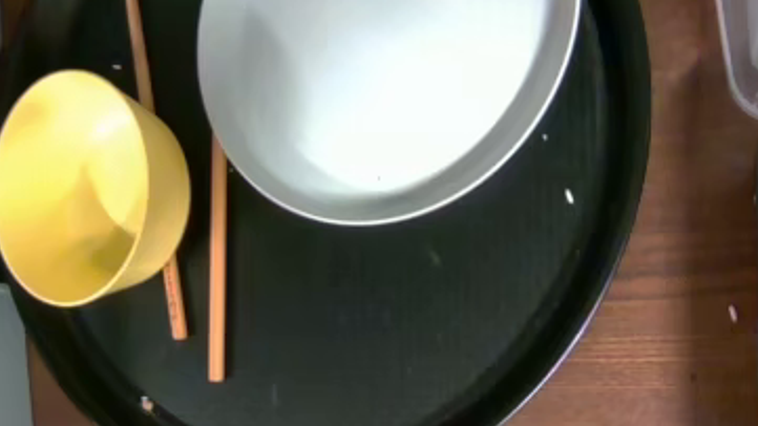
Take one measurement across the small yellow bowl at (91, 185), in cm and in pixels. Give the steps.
True size ≈ 12.0 cm
Edge pixels: (44, 77), (125, 289)
Size in pixels = √((125 - 44)² + (289 - 77)²) = 227 px
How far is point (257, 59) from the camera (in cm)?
35.7
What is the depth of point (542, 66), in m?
0.30
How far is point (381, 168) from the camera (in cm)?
33.3
